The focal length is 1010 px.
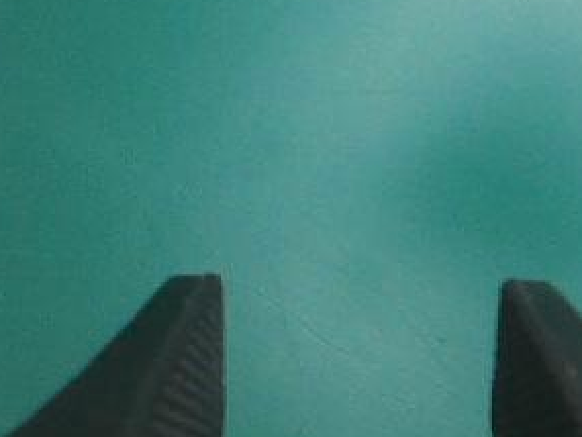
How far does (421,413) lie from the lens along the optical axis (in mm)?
227

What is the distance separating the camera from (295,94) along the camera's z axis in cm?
22.3

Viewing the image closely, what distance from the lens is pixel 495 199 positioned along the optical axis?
0.707 feet

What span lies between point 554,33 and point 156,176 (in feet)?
0.312

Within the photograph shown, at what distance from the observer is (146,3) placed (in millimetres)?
228

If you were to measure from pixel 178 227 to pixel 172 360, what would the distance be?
0.137 m

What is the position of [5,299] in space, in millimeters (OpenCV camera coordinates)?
(-67, 18, 248)

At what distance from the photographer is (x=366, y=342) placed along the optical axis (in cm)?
22.8

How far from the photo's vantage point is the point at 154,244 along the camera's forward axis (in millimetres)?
237

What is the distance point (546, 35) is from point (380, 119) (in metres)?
0.040

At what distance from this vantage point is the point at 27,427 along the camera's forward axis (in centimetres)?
8.9

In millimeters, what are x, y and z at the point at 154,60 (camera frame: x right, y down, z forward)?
(-31, -36, 230)

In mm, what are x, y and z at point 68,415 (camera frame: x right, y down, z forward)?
(-19, 16, 91)

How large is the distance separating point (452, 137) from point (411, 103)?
0.012 metres

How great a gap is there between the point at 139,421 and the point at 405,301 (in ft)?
0.459

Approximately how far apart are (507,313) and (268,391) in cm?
13.0

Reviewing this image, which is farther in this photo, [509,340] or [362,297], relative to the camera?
[362,297]

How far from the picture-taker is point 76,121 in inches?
9.33

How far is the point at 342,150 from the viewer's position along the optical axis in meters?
0.222

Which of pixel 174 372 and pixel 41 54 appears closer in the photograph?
pixel 174 372

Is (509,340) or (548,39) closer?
(509,340)
